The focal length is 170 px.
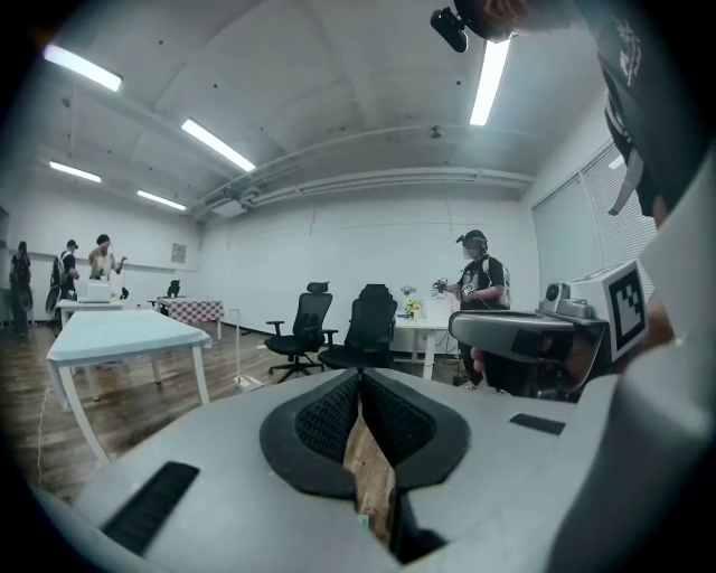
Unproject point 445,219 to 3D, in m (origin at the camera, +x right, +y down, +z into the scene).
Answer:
(1.434, -1.091, 2.490)

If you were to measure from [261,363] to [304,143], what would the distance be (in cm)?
368.2

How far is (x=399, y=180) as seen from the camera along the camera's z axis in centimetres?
229.8

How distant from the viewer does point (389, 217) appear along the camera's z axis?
9.025ft

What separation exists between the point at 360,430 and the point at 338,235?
2808 mm

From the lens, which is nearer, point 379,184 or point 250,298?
point 379,184

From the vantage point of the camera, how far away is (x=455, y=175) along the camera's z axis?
202.4 centimetres

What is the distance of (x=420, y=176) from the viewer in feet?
7.063

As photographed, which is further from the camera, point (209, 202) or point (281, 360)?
point (209, 202)

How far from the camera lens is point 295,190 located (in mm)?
2668

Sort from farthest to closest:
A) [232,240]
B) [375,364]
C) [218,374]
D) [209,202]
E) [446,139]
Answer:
[232,240]
[209,202]
[446,139]
[218,374]
[375,364]

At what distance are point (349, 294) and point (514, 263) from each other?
109.53 inches

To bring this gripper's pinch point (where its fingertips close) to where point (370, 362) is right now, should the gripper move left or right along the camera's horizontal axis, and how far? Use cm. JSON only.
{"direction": "right", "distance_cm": 9.1}

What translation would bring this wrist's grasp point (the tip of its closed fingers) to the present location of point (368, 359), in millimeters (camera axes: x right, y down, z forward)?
(77, 563, 1231)

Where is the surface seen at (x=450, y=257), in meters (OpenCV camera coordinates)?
(1.440, -0.444, 2.441)

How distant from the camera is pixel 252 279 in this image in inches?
136.12

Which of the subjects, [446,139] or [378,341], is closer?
[378,341]

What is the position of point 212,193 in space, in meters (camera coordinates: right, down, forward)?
(-3.104, -1.979, 2.635)

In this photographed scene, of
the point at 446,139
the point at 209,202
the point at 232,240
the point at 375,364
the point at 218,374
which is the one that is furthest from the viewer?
the point at 232,240

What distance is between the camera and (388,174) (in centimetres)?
220.9

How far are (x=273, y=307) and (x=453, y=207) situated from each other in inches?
151.94

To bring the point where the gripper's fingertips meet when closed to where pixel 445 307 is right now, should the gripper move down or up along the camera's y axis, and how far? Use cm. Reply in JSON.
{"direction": "down", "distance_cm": 14.7}

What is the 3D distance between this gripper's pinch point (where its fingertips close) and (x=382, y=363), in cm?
133.3

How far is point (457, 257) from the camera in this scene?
7.911ft

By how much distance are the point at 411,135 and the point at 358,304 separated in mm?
2674

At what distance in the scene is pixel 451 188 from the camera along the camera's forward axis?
2.490 m

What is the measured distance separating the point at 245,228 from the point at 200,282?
2.445 m
